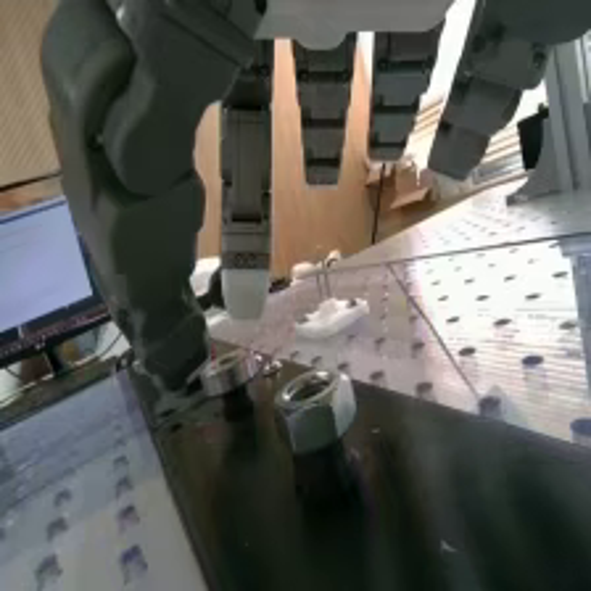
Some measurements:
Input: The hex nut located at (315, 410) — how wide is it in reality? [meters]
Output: 0.018m
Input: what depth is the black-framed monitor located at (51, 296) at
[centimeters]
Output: 88.0cm
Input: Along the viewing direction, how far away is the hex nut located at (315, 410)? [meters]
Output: 0.083m
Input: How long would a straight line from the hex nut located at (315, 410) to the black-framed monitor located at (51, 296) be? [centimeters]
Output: 100.4cm
